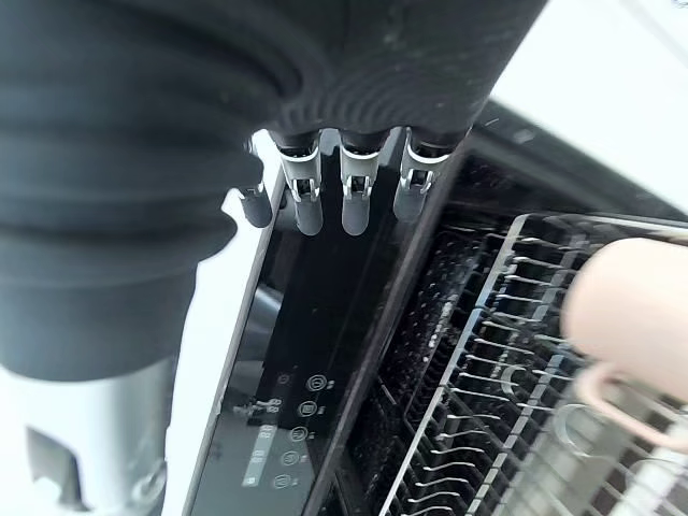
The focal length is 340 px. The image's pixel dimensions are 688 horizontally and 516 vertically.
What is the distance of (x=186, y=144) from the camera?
0.049 m

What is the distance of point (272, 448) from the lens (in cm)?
25.1

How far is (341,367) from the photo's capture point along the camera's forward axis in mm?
243

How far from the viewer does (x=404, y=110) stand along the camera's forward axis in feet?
0.261

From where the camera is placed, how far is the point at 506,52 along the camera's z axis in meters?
0.066

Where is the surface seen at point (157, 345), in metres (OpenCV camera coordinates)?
(-0.032, 0.013, 0.064)

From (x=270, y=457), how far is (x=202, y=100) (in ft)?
0.857

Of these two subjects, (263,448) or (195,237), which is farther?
(263,448)

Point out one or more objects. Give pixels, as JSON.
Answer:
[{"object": "mug", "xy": [629, 305]}]

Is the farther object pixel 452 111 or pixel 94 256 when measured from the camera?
pixel 452 111

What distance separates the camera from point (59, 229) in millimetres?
47

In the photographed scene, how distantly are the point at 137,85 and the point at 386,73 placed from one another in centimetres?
4.5

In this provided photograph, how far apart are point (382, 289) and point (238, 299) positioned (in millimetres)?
94

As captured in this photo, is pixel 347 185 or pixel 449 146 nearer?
pixel 449 146

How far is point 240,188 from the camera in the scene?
7.1cm

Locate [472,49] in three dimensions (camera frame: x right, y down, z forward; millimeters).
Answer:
(27, -42, 63)

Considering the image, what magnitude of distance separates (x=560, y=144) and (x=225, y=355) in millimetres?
252

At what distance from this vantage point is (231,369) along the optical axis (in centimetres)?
20.6
